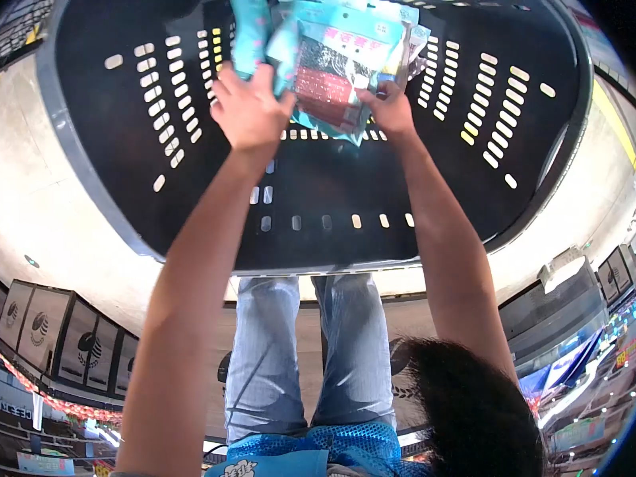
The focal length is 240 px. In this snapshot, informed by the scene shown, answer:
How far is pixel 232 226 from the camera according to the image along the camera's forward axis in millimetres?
201

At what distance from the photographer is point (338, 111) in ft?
1.087

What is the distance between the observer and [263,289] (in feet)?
1.266

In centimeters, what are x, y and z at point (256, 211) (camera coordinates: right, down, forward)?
(-7.6, -3.4, 29.7)

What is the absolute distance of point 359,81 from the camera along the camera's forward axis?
28.7 centimetres

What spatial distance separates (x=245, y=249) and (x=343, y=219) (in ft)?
0.403

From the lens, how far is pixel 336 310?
0.434m

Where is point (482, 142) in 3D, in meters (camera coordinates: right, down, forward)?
(0.259, -0.150, 0.294)

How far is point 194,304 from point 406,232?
25.1 cm

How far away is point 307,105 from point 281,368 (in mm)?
425

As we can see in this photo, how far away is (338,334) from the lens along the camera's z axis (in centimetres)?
40.4

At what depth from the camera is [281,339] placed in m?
0.360

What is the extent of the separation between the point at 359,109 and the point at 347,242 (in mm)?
201

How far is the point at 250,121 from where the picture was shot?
0.222 meters

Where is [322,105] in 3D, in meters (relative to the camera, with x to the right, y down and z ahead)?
(0.011, -0.204, 0.337)

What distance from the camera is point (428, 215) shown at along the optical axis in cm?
23.1
